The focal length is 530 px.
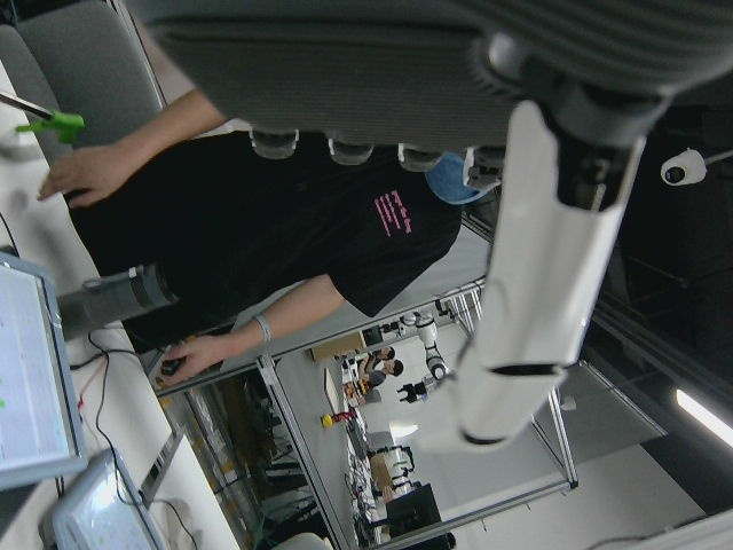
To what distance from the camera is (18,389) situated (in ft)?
2.187

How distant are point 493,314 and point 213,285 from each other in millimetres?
1128

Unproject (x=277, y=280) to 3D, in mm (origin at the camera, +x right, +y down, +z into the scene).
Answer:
(-212, 17, 1240)

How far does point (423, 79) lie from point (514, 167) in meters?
0.022

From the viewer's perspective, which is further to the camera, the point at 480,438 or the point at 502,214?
the point at 480,438

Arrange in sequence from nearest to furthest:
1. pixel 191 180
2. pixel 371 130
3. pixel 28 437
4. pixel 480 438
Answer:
pixel 371 130
pixel 480 438
pixel 28 437
pixel 191 180

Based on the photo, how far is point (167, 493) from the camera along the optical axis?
1.063 metres

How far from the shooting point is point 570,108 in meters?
0.079

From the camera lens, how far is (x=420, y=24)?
0.265ft

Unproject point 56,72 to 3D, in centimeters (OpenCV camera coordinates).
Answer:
(-86.8, -55.7, 147.1)

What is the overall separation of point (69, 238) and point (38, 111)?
0.796 feet

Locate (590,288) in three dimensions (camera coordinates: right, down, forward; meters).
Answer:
(0.042, 0.003, 0.101)

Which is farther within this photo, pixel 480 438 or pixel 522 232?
pixel 480 438

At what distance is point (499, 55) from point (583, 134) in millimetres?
18

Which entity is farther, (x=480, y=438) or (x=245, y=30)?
(x=480, y=438)

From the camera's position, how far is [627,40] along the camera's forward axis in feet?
0.217

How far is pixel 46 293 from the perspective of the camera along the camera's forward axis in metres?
0.787

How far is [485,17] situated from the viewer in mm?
70

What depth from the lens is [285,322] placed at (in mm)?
1245

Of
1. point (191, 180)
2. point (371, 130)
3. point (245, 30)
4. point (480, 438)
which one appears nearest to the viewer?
point (245, 30)

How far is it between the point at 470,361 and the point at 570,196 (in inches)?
2.09

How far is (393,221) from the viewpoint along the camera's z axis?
4.040 feet
